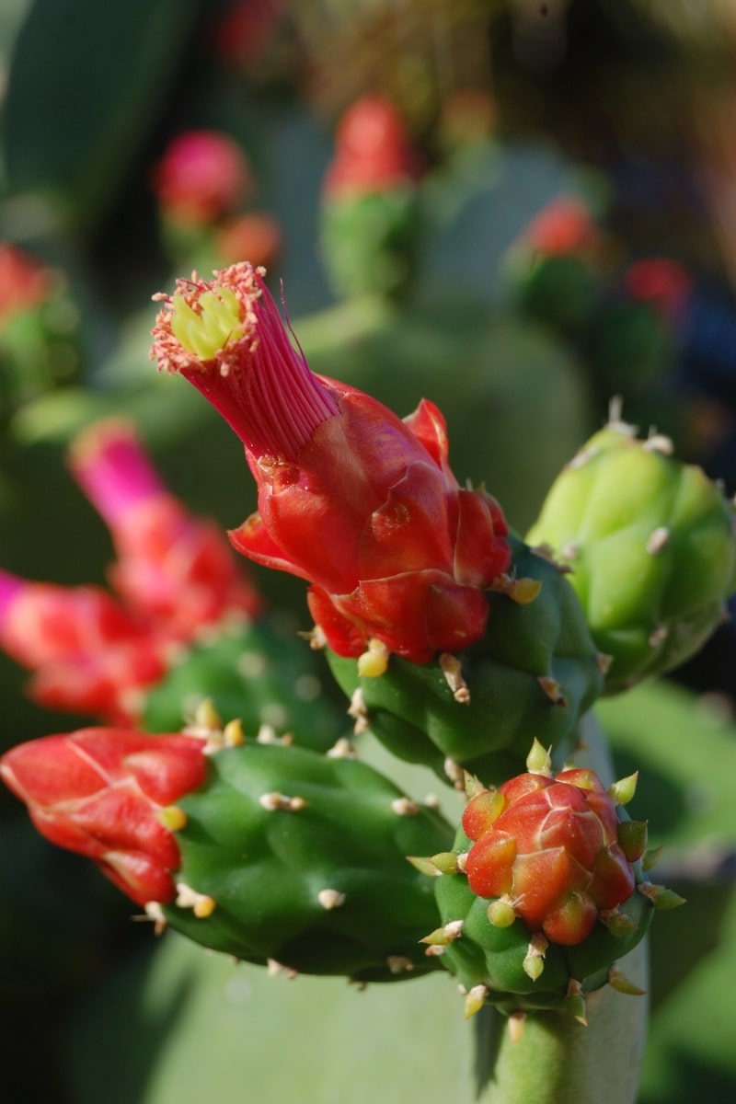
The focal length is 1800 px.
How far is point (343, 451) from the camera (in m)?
0.199
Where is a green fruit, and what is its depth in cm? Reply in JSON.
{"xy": [305, 865], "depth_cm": 22.2}
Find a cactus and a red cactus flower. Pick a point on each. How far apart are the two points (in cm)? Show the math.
Cactus: pixel (488, 684), depth ≈ 21.4 cm
Red cactus flower: pixel (338, 479), depth ≈ 19.9 cm
Offset in the image plane ≈ 3.0 cm
Depth offset = 21.4 - 19.9 = 1.5 cm
Distance = √(offset in the image plane² + depth offset²) = √(3.0² + 1.5²) = 3.4 cm
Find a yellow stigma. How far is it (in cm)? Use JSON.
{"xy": [206, 322], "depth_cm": 19.1}
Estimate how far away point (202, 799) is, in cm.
22.3
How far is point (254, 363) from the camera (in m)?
0.191
